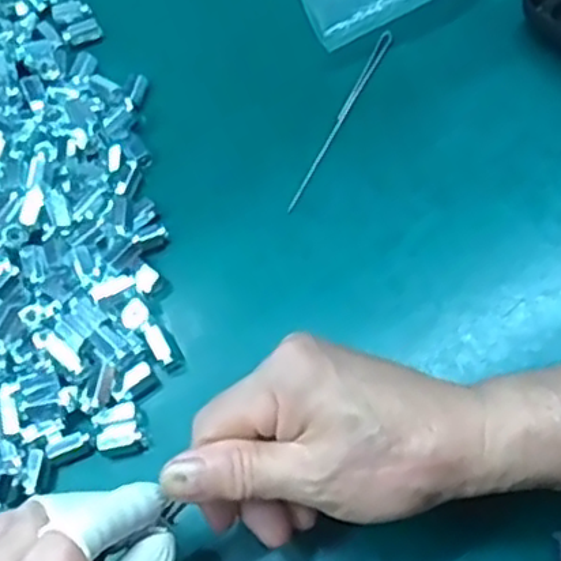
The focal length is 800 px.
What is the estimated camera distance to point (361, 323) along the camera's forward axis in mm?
405

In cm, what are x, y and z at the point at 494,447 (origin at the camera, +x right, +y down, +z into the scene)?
(8.2, 6.4, 29.7)

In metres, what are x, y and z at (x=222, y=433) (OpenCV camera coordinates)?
(-0.023, 0.061, 0.319)

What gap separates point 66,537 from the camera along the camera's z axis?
0.28 m

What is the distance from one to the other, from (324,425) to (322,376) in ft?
0.06

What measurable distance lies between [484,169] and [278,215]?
0.11 metres

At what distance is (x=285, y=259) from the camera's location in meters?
0.43

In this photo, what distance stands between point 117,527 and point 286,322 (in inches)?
5.92

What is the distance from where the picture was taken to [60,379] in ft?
1.32

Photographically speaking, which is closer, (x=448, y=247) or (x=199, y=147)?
(x=448, y=247)

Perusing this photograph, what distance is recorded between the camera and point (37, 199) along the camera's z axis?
43.1cm

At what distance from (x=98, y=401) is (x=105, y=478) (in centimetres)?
3.9

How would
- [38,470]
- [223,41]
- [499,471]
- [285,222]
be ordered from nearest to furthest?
[499,471], [38,470], [285,222], [223,41]

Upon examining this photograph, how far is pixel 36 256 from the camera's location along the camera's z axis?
0.42 m

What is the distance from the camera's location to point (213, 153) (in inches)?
18.09

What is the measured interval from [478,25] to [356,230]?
0.15 metres

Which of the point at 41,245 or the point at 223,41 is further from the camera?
the point at 223,41

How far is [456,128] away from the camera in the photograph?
1.427 feet

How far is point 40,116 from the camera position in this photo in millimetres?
462

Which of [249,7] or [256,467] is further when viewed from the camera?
[249,7]

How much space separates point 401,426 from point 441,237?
5.68 inches

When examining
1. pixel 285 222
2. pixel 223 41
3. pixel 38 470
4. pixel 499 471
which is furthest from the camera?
pixel 223 41

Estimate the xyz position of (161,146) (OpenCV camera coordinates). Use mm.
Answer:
(-66, -75, 467)
